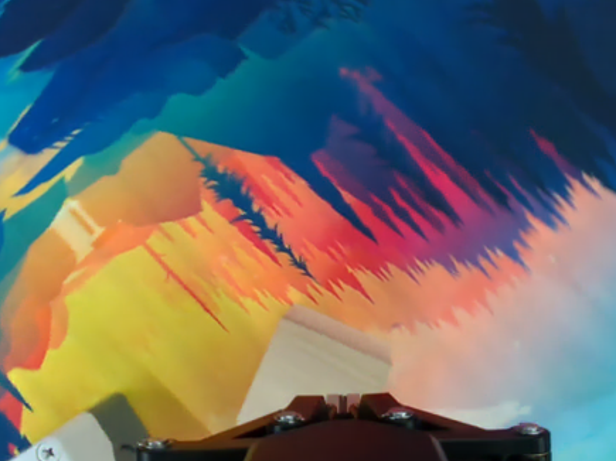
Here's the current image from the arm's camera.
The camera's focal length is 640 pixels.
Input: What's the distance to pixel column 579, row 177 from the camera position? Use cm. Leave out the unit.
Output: 35.4
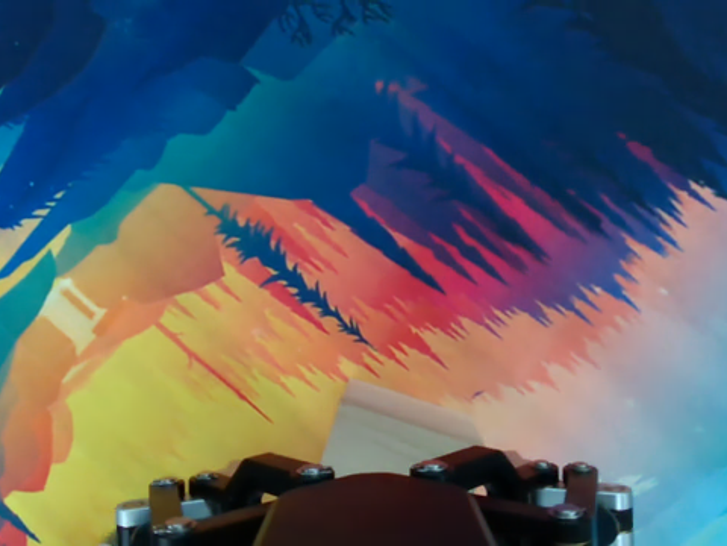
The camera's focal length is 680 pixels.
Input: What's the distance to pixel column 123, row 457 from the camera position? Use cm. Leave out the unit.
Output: 32.5
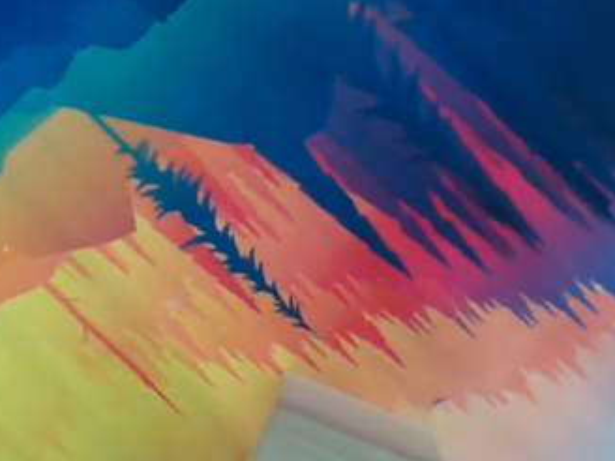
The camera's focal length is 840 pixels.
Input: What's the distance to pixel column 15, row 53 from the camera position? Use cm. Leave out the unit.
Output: 31.3
